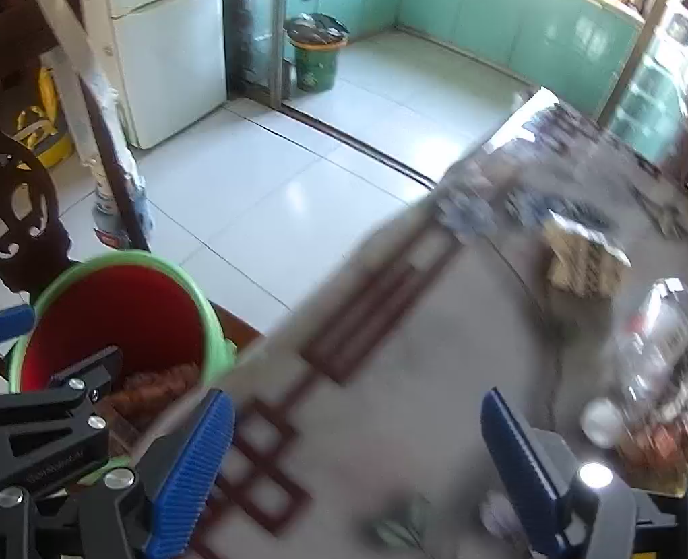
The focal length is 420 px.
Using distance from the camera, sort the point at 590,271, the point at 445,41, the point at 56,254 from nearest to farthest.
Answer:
the point at 590,271 < the point at 56,254 < the point at 445,41

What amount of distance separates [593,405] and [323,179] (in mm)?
1341

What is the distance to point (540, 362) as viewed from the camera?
0.305m

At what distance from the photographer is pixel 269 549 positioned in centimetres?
21.2

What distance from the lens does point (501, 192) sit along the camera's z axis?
41.7 centimetres

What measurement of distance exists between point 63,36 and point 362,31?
2.328 meters

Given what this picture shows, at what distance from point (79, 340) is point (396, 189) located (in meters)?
1.246

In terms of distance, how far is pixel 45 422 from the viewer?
113 mm

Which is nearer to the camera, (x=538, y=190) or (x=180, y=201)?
(x=538, y=190)

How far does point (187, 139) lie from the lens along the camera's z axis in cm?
158.5

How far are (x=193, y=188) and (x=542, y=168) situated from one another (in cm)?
126.1

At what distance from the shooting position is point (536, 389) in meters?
0.290

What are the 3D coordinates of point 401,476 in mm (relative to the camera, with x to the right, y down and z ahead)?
(37, 128, 247)

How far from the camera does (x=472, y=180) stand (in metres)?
0.423

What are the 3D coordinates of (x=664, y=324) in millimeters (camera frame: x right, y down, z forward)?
(267, 37, 269)

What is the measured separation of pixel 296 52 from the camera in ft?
5.601

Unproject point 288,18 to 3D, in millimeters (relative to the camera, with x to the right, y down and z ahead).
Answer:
(-274, -1247, 1690)

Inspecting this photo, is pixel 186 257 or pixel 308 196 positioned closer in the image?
pixel 186 257

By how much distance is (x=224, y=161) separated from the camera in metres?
1.514

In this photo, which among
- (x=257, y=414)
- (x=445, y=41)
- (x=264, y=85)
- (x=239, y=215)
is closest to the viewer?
(x=257, y=414)

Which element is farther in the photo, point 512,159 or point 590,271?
point 512,159

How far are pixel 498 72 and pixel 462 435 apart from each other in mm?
2625

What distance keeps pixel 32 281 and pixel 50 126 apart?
132.7cm
